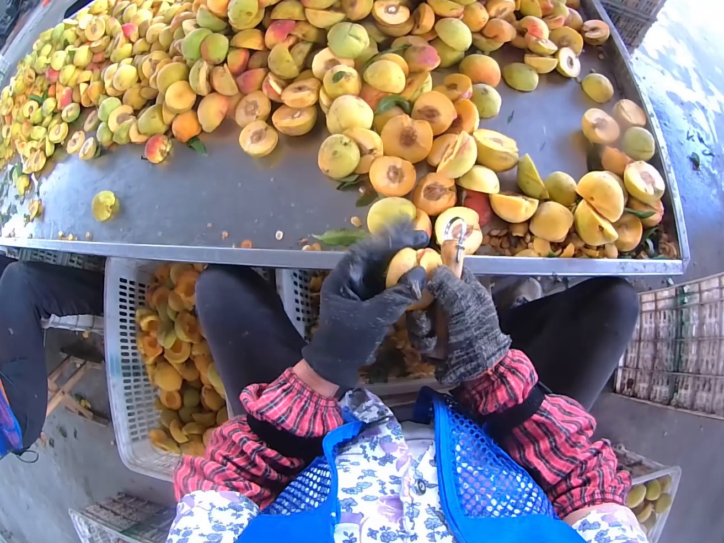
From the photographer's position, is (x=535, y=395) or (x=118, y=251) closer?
(x=535, y=395)

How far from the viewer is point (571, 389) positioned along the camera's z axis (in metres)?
0.38

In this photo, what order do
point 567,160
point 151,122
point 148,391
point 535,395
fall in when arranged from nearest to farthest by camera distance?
point 535,395 < point 567,160 < point 151,122 < point 148,391

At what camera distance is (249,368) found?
0.40m

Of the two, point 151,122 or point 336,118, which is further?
point 151,122

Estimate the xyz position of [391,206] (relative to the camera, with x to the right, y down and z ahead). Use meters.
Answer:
(0.036, -0.079, 0.409)

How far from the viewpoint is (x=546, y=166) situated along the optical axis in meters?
0.45

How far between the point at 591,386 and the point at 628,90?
0.55 m

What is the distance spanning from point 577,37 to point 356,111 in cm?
46.3

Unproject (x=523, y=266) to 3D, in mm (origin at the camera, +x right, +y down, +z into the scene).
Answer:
(192, -4, 375)

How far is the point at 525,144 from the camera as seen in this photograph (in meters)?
0.46

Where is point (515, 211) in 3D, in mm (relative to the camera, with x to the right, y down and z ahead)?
(191, -73, 388)

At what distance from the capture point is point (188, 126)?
1.664 ft

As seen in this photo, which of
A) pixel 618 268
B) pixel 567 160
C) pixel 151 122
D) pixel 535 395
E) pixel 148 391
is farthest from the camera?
pixel 148 391

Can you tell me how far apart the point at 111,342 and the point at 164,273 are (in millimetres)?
217

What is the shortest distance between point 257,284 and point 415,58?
1.370 ft

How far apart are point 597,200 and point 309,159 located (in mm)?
418

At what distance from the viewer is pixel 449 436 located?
0.27 m

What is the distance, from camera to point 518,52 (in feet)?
1.63

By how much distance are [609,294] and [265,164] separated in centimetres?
53.4

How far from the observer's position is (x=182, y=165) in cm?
51.8

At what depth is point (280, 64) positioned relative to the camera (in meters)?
0.45
